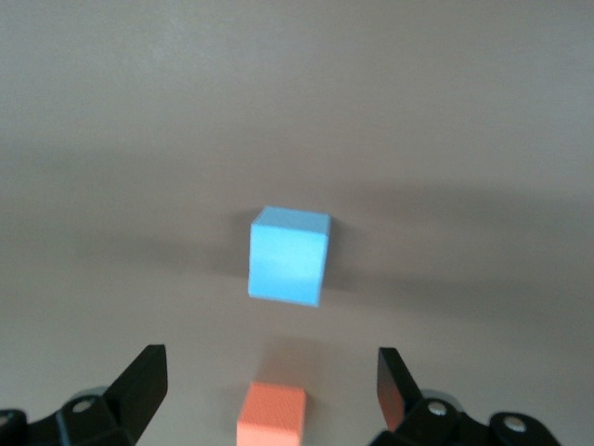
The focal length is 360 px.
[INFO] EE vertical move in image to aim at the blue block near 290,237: up
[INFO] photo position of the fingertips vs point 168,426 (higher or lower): higher
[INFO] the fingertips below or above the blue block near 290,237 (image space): below
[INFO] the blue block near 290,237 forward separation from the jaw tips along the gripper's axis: 5 in
